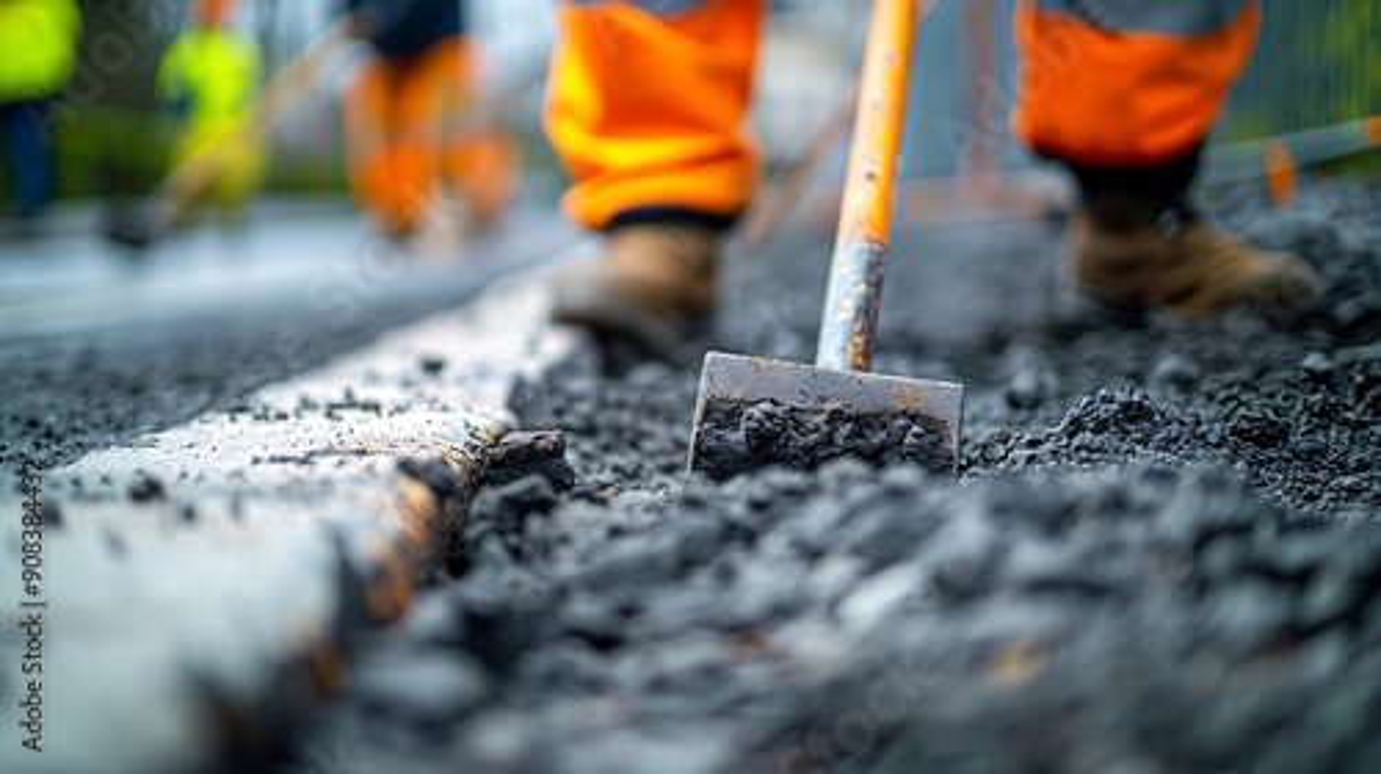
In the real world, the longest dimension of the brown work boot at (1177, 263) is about 1 ft.
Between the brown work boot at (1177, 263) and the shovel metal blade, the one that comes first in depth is the shovel metal blade.
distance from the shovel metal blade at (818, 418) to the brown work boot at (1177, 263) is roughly 2 ft
